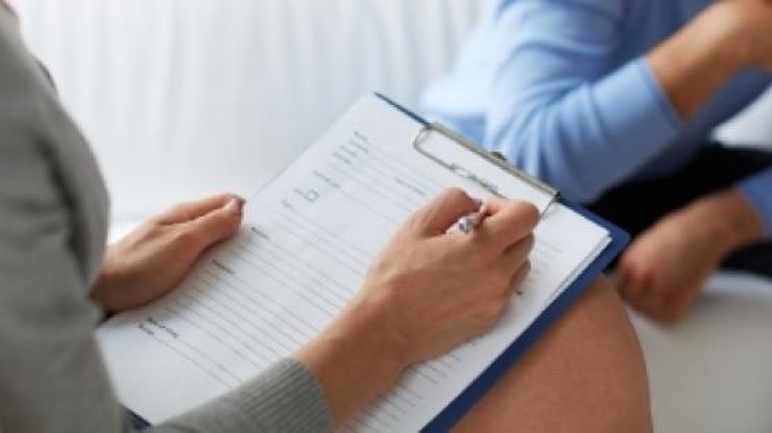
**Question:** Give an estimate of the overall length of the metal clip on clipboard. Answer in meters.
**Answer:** 0.11 metres

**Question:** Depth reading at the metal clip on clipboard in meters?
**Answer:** 1.24 metres

